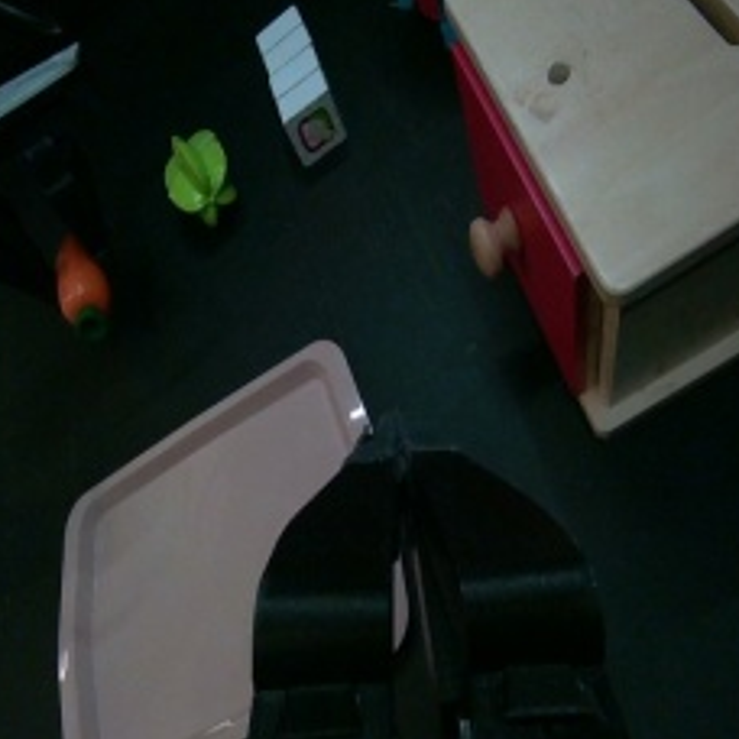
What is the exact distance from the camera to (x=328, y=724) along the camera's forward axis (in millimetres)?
70

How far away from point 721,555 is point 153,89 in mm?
578

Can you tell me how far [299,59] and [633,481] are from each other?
1.061 feet

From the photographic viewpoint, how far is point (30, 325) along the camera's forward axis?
0.480m

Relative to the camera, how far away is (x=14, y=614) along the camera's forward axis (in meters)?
0.364

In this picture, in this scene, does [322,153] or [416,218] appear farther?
[322,153]

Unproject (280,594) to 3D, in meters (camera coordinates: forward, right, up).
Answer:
(0.075, -0.013, -0.025)

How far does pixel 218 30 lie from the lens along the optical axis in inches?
21.13

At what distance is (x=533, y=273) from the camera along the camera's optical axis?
25.5cm

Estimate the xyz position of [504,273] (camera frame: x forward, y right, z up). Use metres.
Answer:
(0.314, 0.083, 0.044)

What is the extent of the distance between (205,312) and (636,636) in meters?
0.327

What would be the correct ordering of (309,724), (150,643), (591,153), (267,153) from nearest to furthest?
(309,724) → (591,153) → (150,643) → (267,153)

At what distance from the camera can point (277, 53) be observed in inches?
16.21

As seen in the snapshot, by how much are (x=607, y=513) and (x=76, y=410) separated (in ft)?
1.301

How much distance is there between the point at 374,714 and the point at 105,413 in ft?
1.284

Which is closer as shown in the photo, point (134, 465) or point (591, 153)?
point (591, 153)

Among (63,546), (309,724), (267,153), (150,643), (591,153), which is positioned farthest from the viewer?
(267,153)

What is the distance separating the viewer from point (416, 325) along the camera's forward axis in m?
0.324

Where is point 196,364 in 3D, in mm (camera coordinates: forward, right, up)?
(383, -130, 3)

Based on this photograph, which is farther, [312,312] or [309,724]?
[312,312]

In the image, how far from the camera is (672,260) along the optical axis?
16.7cm

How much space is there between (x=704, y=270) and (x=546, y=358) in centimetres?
10.2

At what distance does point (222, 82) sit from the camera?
1.642ft
